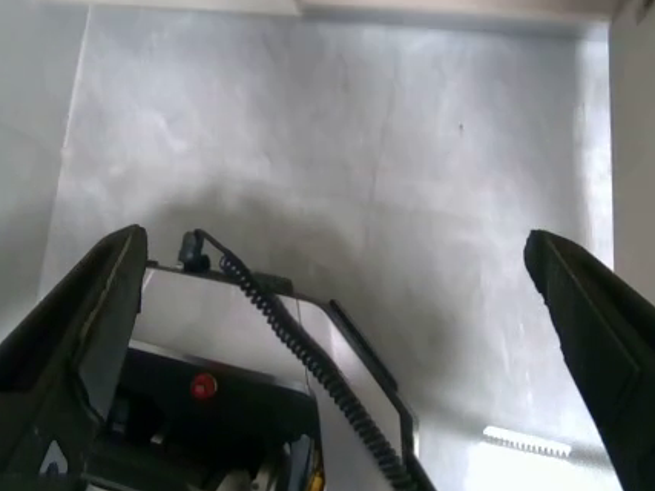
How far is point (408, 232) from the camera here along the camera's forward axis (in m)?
0.741

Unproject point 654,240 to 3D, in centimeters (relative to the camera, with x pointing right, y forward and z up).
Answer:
(28.6, 45.1, 0.4)

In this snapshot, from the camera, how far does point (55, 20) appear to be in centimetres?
79.9

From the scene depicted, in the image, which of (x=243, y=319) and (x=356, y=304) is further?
(x=356, y=304)

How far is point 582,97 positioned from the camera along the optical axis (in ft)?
2.314

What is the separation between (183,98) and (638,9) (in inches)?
24.73

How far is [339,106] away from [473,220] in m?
0.262

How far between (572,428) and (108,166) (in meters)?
0.821

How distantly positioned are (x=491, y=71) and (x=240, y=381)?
0.550 meters

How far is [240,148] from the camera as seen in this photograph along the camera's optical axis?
2.620 ft

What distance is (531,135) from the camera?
0.715m

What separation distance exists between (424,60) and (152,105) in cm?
44.5

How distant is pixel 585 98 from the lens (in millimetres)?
704

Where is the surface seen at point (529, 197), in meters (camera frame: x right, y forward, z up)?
(0.280, 0.712, 0.067)

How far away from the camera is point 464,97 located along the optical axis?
0.736 meters

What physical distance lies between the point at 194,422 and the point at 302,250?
318mm

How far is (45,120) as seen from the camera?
0.815 meters

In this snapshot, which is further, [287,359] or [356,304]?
[356,304]

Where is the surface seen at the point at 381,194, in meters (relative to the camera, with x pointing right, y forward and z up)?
(0.078, 0.752, 0.076)

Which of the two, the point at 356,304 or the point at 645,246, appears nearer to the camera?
the point at 645,246

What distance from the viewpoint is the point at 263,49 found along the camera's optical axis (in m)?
0.797
